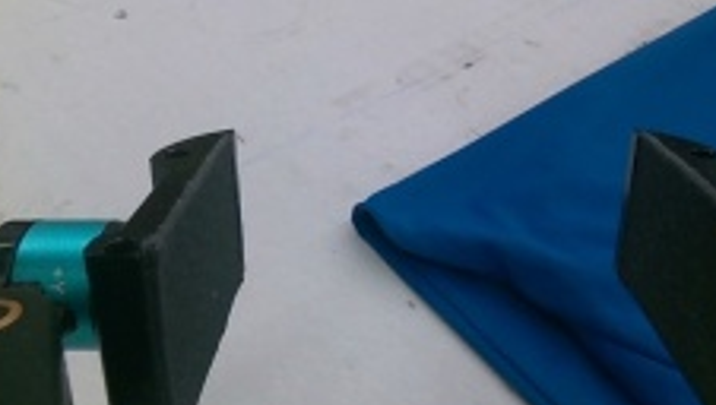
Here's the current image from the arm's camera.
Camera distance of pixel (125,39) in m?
approximately 0.284 meters
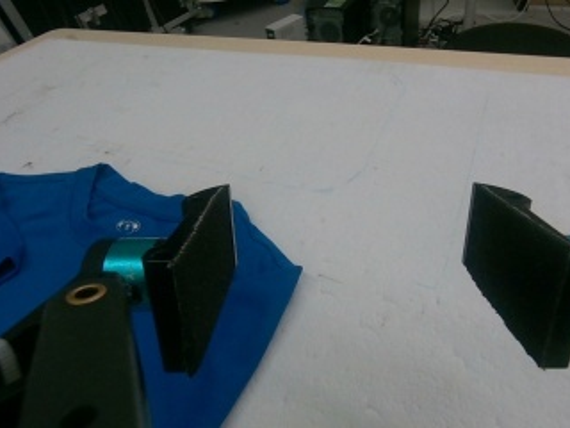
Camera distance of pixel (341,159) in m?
approximately 0.292 meters
